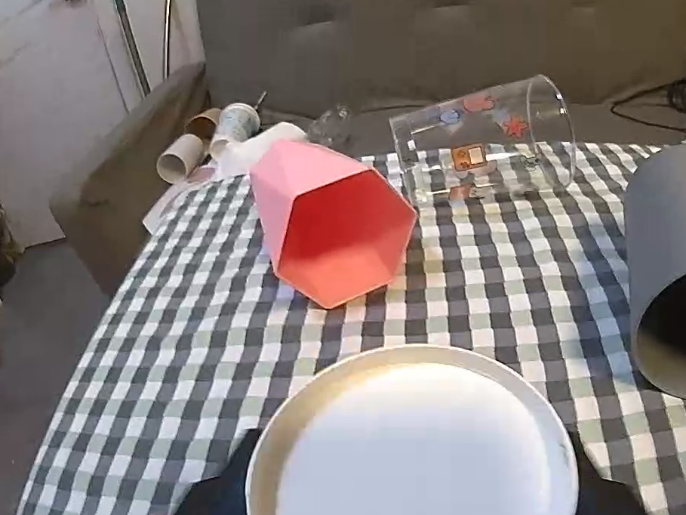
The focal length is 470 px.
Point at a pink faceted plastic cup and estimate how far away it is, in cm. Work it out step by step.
Position in the image: (336, 226)
Opposite edges: (273, 272), (375, 170)
Size in pixels = √((375 − 273)² + (272 − 170)²) = 144 px
Real size ≈ 6.1 cm
Distance = focal length × real size ÷ size in pixels = 470 × 6.1 ÷ 144 = 19.9 cm
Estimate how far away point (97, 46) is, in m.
0.92
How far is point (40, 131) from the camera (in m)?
1.08
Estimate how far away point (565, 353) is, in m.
0.18
